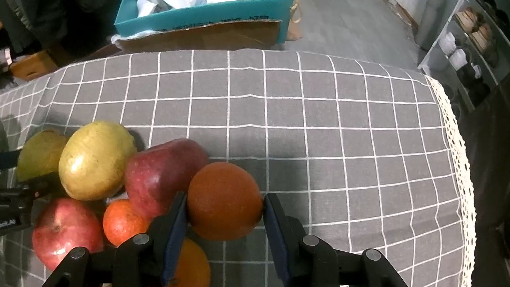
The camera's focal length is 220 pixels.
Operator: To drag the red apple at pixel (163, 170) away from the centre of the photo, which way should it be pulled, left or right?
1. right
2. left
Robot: 2
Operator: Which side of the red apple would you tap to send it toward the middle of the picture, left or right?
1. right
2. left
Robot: 2
